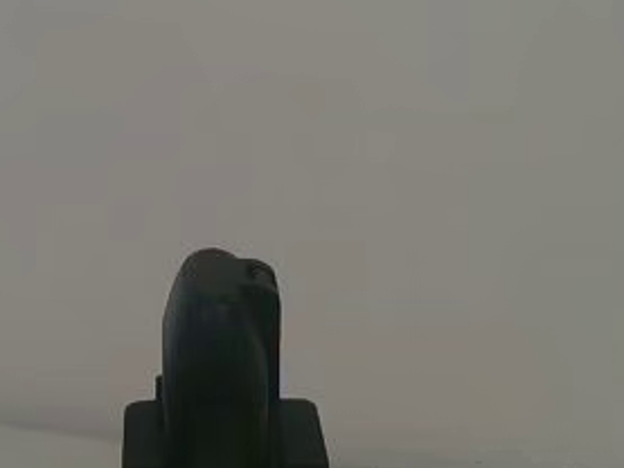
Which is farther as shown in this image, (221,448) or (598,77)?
(598,77)

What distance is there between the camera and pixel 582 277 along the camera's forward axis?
58.1 cm

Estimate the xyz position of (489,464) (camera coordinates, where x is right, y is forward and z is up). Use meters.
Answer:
(0.121, 0.632, -0.160)

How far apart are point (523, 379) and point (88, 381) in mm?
319

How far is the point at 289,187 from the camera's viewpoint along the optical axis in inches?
23.49

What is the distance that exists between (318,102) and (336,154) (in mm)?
36

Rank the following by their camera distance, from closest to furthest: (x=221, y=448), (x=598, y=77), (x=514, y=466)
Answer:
1. (x=221, y=448)
2. (x=598, y=77)
3. (x=514, y=466)

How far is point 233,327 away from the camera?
15.3cm

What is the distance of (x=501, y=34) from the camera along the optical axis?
54.2 cm

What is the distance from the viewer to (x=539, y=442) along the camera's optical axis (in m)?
0.62

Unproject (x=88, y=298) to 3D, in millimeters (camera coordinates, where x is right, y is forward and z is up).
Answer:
(-168, 653, -49)

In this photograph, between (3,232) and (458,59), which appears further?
(3,232)

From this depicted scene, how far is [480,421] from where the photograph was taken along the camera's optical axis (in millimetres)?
624

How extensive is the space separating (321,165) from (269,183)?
38 mm

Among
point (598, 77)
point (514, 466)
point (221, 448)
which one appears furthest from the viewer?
point (514, 466)

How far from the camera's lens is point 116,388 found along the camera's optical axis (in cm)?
67.1

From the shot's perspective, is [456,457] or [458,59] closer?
[458,59]

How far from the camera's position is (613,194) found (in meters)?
0.56

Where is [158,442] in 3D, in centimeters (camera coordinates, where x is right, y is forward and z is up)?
(-2.8, 16.0, -3.8)

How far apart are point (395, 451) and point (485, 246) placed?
0.544 ft

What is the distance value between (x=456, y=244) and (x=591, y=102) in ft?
0.39

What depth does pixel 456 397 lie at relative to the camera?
2.041 feet

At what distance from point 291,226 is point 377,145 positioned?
0.08 m
